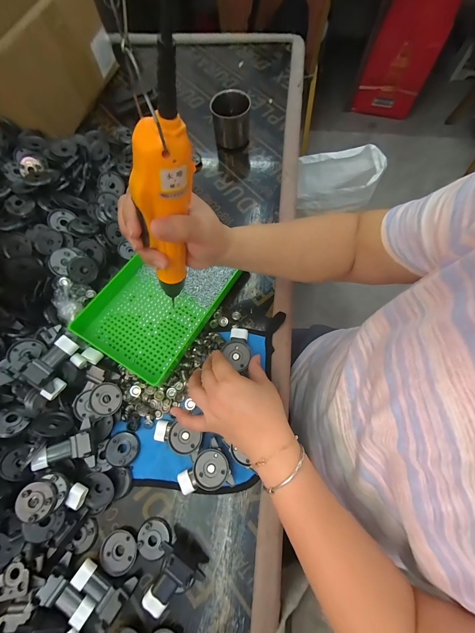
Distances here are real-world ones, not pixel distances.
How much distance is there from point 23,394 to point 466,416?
0.476 m

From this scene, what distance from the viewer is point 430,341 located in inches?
9.05

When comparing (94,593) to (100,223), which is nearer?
(94,593)

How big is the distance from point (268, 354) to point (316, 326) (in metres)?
0.276

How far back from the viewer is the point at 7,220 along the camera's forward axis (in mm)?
400

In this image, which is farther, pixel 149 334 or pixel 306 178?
pixel 306 178

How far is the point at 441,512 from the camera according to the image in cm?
19.8

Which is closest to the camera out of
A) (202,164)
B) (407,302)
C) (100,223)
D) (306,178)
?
(407,302)

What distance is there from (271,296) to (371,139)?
2037 millimetres

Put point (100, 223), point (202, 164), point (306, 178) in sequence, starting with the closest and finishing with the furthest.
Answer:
point (100, 223), point (202, 164), point (306, 178)

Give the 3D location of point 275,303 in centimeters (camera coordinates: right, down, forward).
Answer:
(6.2, -2.1, 41.5)

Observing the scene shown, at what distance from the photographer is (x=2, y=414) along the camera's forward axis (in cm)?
32.1

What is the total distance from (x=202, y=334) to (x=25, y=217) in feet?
1.117

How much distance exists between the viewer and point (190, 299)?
0.394 meters

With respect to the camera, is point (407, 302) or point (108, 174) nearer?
point (407, 302)

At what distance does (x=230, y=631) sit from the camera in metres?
0.289

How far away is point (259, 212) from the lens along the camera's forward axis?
0.467 meters

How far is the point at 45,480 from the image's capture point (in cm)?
30.2

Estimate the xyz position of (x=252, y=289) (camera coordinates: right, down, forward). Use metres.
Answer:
(0.024, -0.044, 0.424)

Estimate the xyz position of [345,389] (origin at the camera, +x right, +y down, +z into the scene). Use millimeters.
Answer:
(140, 95, 334)

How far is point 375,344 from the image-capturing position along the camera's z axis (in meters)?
0.315

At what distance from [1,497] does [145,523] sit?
0.163 m

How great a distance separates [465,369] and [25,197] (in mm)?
605
